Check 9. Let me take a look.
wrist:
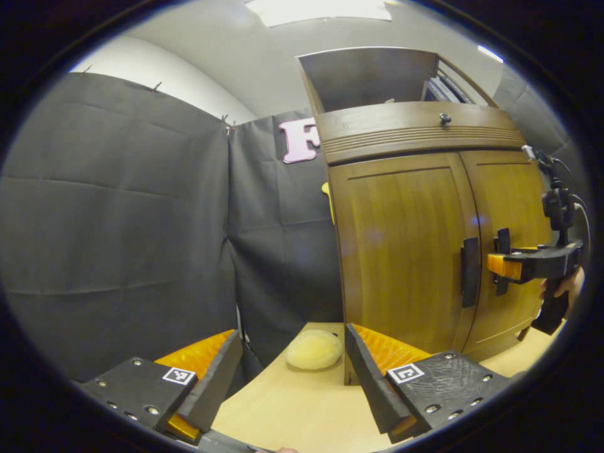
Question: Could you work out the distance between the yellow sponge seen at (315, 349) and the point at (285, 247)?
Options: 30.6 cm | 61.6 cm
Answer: 61.6 cm

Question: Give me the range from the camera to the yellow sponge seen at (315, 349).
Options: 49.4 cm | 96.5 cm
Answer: 49.4 cm

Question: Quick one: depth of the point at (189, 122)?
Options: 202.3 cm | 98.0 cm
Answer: 98.0 cm

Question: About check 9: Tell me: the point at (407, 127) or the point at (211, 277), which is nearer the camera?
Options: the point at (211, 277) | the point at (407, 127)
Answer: the point at (407, 127)

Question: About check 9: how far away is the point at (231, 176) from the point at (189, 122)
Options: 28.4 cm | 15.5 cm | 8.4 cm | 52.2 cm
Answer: 52.2 cm

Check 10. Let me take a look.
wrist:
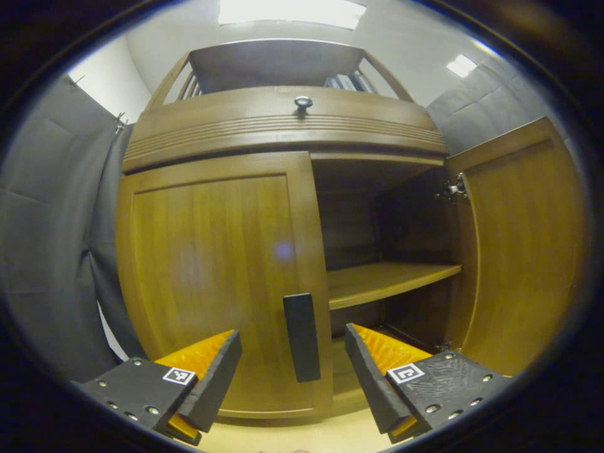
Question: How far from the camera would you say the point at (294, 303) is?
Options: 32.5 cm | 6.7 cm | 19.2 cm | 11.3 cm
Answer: 19.2 cm

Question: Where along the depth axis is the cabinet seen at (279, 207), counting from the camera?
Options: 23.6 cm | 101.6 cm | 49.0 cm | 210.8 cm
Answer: 23.6 cm

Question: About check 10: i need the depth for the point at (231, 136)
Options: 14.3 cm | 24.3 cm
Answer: 24.3 cm

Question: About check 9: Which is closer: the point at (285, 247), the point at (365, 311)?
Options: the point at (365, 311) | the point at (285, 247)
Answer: the point at (365, 311)

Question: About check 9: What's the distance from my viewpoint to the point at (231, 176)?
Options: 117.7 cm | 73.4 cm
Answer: 117.7 cm

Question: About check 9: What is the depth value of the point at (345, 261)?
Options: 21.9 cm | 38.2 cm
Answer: 38.2 cm

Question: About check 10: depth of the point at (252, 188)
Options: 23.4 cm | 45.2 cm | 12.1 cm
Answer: 23.4 cm

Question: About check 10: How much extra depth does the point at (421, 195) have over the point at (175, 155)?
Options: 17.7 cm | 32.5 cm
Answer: 17.7 cm

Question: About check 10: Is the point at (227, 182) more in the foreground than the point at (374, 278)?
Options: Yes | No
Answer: Yes

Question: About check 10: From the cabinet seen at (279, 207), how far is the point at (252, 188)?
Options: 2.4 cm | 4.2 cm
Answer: 4.2 cm

